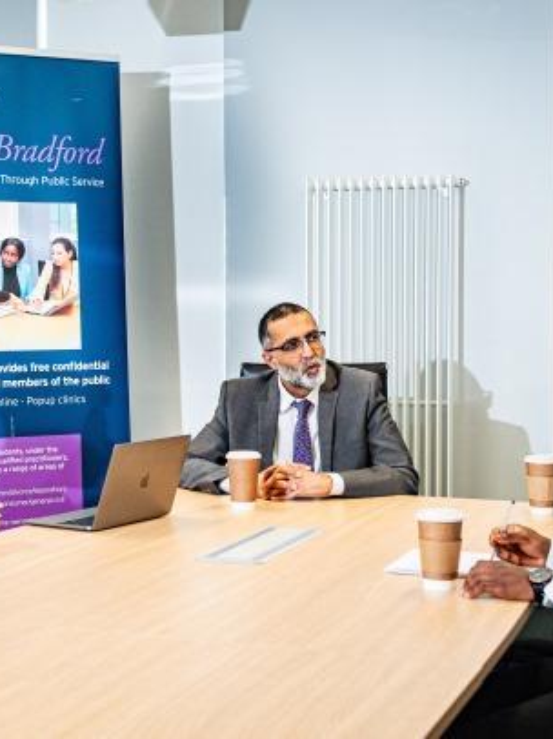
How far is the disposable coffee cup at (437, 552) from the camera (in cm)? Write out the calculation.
Endpoints: (440, 508), (440, 587)
True size: about 16.4 cm
Apparent size = 587 - 508 = 79 px
Focal length: about 1160 px
Depth = focal length * true size / apparent size = 1160 * 16.4 / 79 = 240.8 cm
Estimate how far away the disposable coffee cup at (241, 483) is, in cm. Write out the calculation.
Endpoints: (243, 450), (243, 508)
True size: about 17.3 cm
Apparent size = 508 - 450 = 58 px
Depth = focal length * true size / apparent size = 1160 * 17.3 / 58 = 346.0 cm
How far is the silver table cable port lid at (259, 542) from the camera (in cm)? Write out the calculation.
Endpoints: (204, 558), (314, 532)
True size: about 27.9 cm
Apparent size = sqrt((314 - 204)^2 + (558 - 532)^2) = 113 px
Depth = focal length * true size / apparent size = 1160 * 27.9 / 113 = 286.4 cm
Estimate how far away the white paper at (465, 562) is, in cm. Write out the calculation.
Endpoints: (384, 570), (490, 555)
True size: about 24.4 cm
Apparent size = sqrt((490 - 384)^2 + (570 - 555)^2) = 107 px
Depth = focal length * true size / apparent size = 1160 * 24.4 / 107 = 264.5 cm
